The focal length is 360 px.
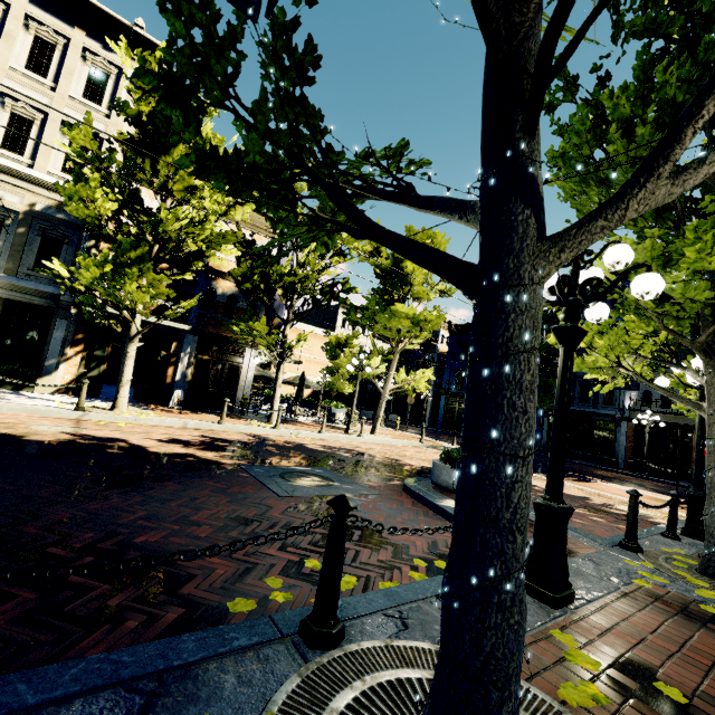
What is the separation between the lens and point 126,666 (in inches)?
71.4

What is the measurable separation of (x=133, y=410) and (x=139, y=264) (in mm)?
4755

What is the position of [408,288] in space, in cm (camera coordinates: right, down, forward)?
(233, -316, 1642)

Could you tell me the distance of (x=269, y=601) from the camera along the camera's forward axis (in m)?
2.83

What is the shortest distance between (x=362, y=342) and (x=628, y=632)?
43.5 metres

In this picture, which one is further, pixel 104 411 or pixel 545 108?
pixel 104 411

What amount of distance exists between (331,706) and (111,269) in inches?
471

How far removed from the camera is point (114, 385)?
2183 centimetres

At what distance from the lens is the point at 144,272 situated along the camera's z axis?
10.5 m

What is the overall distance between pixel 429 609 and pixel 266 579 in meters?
1.40

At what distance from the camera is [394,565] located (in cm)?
383

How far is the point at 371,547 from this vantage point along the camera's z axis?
13.8ft

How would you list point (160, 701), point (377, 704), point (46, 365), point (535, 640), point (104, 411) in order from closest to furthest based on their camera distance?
point (160, 701) → point (377, 704) → point (535, 640) → point (104, 411) → point (46, 365)

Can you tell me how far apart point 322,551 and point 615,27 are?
6205 millimetres

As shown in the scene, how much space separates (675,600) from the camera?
12.6 ft

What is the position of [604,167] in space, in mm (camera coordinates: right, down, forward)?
(3756, -2891, 5426)

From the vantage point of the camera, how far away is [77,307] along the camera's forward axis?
13250 mm

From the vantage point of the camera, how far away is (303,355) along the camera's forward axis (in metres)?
40.1

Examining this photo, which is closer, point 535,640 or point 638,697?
point 638,697

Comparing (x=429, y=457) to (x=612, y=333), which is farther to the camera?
(x=429, y=457)

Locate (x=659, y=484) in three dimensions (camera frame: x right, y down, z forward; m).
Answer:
(15.31, 6.42, 18.11)

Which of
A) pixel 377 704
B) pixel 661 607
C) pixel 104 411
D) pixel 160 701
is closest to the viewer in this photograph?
pixel 160 701

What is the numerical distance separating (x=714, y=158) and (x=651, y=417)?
2477 cm
